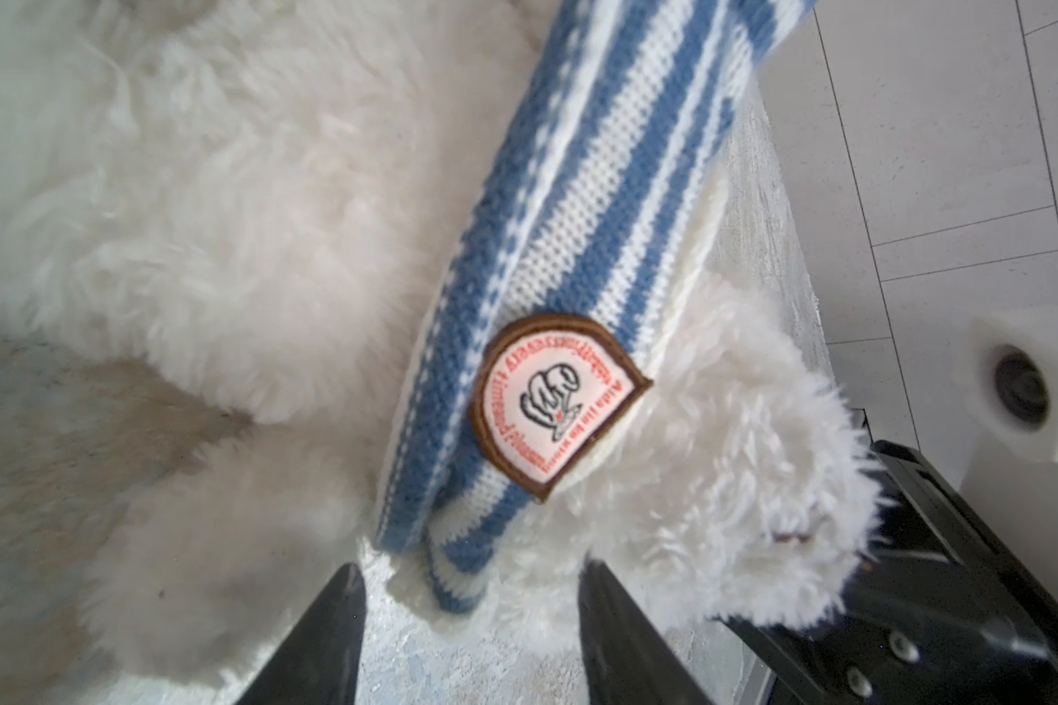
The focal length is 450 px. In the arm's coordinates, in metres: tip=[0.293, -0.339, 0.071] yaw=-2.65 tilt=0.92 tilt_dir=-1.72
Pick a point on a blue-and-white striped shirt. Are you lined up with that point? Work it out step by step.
Blue-and-white striped shirt: pixel (581, 247)
Spot straight below the gripper: (466, 588)
Offset right in the image ~ -0.006 m (measured in the arm's xy plane; from this camera angle, the point appears right of the landing spot)
Offset up in the image ~ 0.057 m
Image right, in the arm's axes = (cos(yaw), sin(yaw)) = (cos(-2.65), sin(-2.65)) = (-0.882, -0.472)
Image up, in the arm's axes = (-sin(yaw), cos(yaw)) = (0.472, -0.882)
Move = offset right * image right + offset up * image up = -0.006 * (-0.882, -0.472) + 0.057 * (0.472, -0.882) = (0.032, -0.047) m
Goal = tip + move = (0.293, -0.339) + (0.032, -0.047) = (0.325, -0.386) m
Distance to move = sqrt(0.032**2 + (-0.047)**2) = 0.057 m
Lined up (within 0.02 m)? 0.057 >= 0.02, so no
